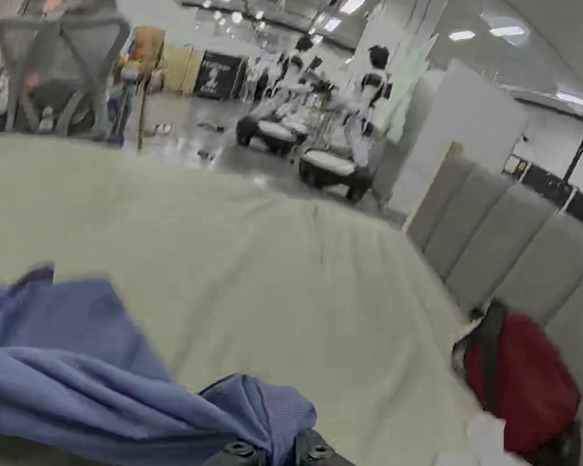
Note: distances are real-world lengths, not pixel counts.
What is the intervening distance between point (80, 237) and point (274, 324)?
35.5 centimetres

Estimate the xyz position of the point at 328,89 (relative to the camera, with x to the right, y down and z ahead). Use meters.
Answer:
(0.314, -1.254, 2.444)

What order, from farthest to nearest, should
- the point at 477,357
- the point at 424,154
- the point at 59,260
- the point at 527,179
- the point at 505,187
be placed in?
the point at 527,179, the point at 424,154, the point at 505,187, the point at 477,357, the point at 59,260

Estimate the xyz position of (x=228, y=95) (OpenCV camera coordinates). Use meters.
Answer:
(-1.449, -3.338, 6.717)

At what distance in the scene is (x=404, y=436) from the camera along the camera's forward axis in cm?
29.3

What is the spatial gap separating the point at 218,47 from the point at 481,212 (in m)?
7.365

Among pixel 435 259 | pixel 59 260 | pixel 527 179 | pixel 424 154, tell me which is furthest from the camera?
pixel 527 179

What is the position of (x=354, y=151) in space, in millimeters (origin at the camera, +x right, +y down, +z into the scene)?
(586, -794, 2799)

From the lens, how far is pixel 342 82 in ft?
7.961

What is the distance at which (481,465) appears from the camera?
0.873 feet

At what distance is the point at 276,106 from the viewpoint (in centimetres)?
344.9

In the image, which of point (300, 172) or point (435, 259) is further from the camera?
point (300, 172)

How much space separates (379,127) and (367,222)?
2485 millimetres

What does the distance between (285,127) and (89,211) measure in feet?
10.950

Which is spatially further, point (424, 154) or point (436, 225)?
point (424, 154)

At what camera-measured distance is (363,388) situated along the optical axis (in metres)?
0.347

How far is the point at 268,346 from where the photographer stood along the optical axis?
360 millimetres

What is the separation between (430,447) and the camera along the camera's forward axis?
0.286m

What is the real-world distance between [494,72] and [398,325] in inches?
336.63

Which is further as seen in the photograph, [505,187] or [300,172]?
[300,172]

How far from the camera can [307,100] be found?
3493 mm

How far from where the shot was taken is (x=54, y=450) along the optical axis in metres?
0.153

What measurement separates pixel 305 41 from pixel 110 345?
12.290ft
